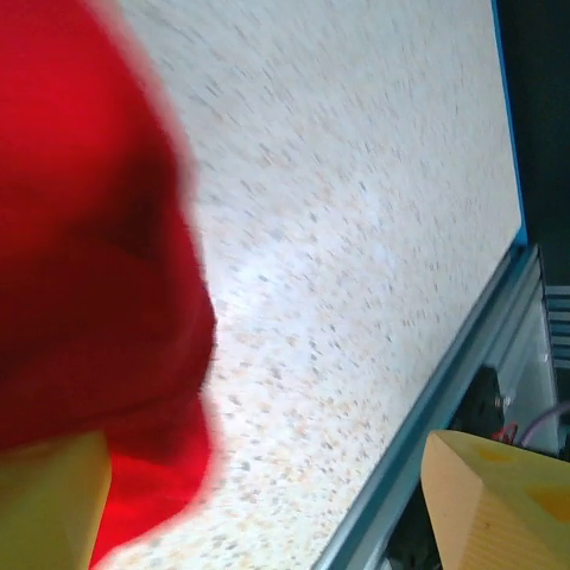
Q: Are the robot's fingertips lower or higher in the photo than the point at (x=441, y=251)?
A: lower
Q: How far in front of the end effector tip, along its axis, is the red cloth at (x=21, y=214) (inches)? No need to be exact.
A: 2 in
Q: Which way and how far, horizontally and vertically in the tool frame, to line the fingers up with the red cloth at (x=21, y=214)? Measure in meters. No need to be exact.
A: left: 0.07 m, up: 0.03 m
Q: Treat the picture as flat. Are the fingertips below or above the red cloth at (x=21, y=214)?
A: below
